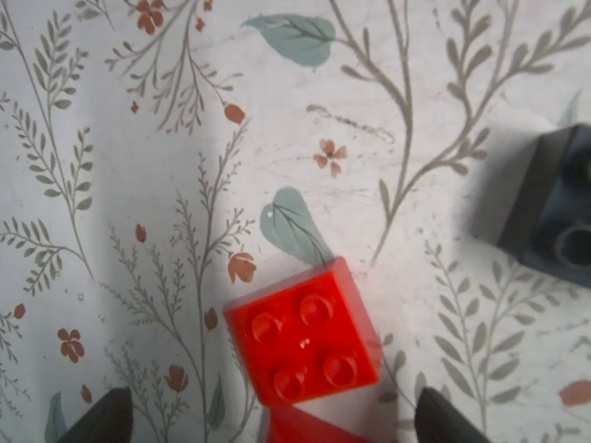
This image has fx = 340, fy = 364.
Question: Sideways, where's the glossy red four-stud brick at pixel (301, 338) compared to the fingertips?
Answer: 9 millimeters right.

Question: What depth would a depth sensor at the camera report for the glossy red four-stud brick at pixel (301, 338)?
Answer: About 100 millimeters.

Question: Looking at the wrist camera feed, what's the up/down separation between the glossy red four-stud brick at pixel (301, 338) and the gripper's pointing line?
Answer: 12 millimeters up.

